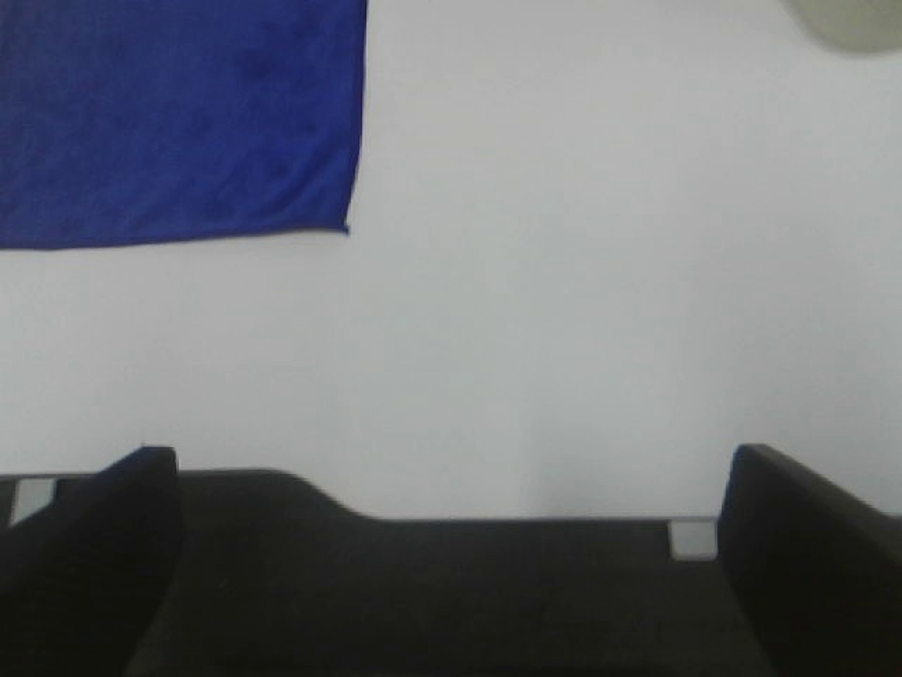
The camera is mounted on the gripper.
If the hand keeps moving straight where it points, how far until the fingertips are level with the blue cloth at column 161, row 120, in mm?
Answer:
approx. 316 mm
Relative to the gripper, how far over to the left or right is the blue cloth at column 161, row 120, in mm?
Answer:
left by 157 mm
